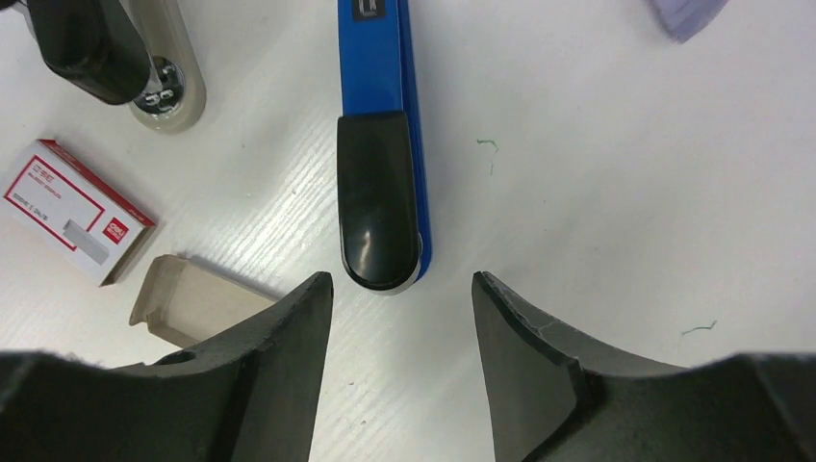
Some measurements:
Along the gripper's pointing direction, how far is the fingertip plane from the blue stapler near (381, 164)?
3.1 cm ahead.
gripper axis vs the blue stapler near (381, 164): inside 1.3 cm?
No
